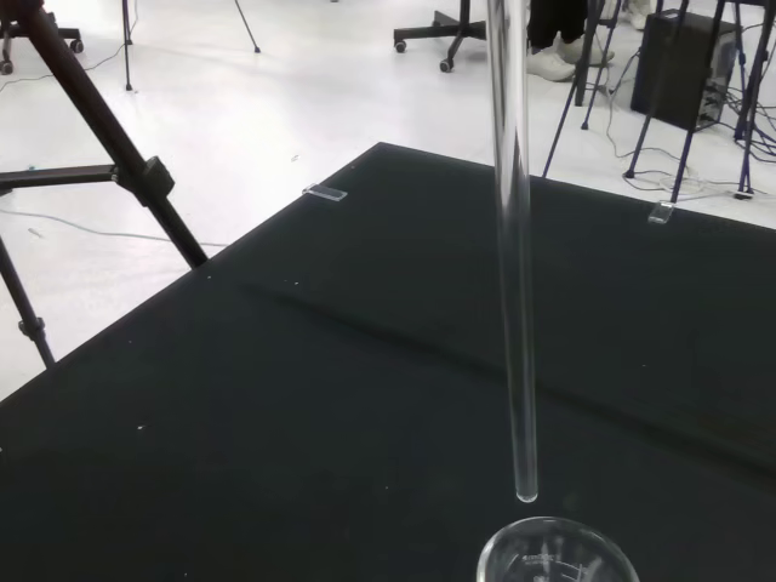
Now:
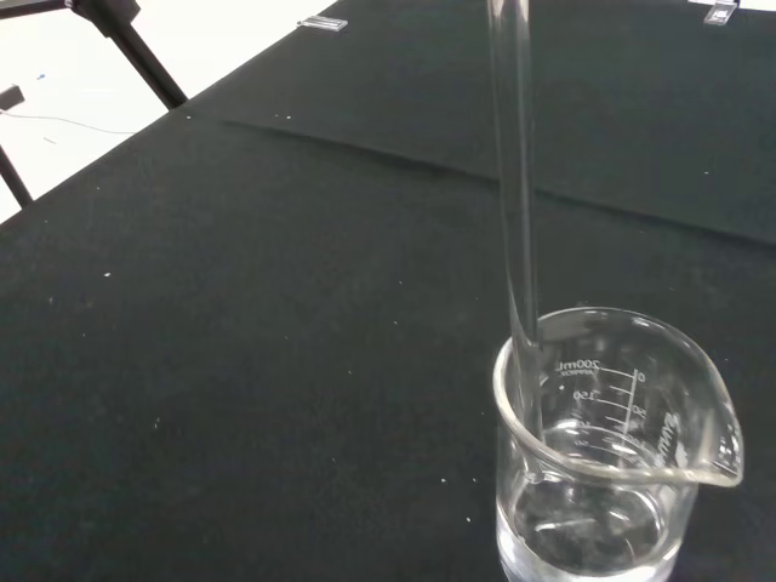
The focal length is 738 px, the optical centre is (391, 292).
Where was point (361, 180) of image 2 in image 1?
[359, 350]
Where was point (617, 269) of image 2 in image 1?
[571, 450]
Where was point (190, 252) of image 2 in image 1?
[212, 411]
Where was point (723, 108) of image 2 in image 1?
[660, 305]
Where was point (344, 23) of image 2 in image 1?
[344, 194]
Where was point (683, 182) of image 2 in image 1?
[626, 372]
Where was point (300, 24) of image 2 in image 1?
[305, 192]
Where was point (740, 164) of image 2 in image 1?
[672, 359]
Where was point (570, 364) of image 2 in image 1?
[532, 556]
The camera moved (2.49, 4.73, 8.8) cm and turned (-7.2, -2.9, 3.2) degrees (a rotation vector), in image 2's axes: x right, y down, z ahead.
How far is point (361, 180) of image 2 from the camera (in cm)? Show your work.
Match in image 1: (359, 350)
Lens distortion: small
Without the rotation = (359, 350) rotated by (7.2, 2.9, -3.2) degrees = (397, 258)
Disparity in y = 258 − 180 = 78 px
Pixels from centre = 258 − 292 = -34 px
Depth = (focal length × move down − pixels from centre × move ahead) / disparity = (738 × 4.73 − (-34) × 8.8) / 78 = (3490.74 − (-299.2)) / 78 = 3789.94 / 78 = 48.6 cm
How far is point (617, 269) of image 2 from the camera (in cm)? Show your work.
Match in image 1: (571, 450)
Lens distortion: small
Without the rotation = (571, 450) rotated by (7.2, 2.9, -3.2) degrees = (613, 345)
Disparity in y = 345 − 269 = 76 px
Pixels from centre = 345 − 292 = 53 px
Depth = (focal length × move down − pixels from centre × move ahead) / disparity = (738 × 4.73 − 53 × 8.8) / 76 = (3490.74 − 466.4) / 76 = 3024.34 / 76 = 39.8 cm
